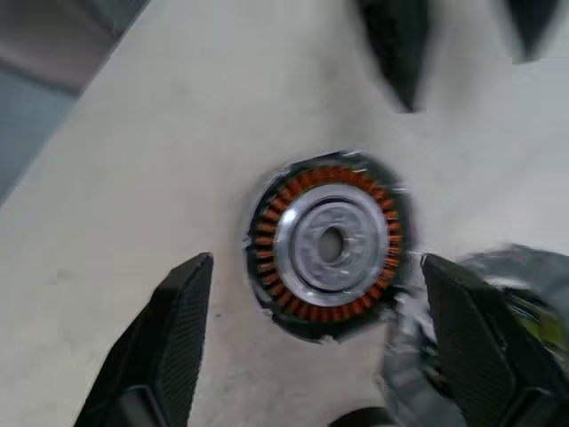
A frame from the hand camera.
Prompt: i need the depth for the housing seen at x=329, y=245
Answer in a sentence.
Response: The housing seen at x=329, y=245 appears at a camera distance of 17.9cm.

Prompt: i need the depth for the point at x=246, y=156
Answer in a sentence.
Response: The point at x=246, y=156 appears at a camera distance of 17.9cm.

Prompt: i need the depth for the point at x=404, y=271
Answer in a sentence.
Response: The point at x=404, y=271 appears at a camera distance of 18.8cm.

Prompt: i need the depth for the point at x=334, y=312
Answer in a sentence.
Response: The point at x=334, y=312 appears at a camera distance of 17.9cm.

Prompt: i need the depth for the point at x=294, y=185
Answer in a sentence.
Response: The point at x=294, y=185 appears at a camera distance of 17.1cm.

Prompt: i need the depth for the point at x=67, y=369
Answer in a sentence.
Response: The point at x=67, y=369 appears at a camera distance of 15.7cm.

